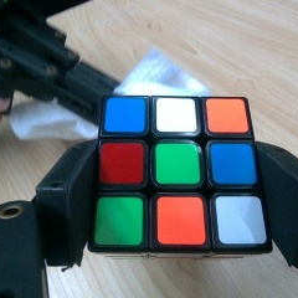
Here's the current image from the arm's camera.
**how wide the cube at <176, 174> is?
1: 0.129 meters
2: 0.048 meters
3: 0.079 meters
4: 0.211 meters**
2: 0.048 meters

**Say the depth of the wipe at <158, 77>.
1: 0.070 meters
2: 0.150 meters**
2: 0.150 meters

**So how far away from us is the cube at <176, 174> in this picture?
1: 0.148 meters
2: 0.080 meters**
2: 0.080 meters

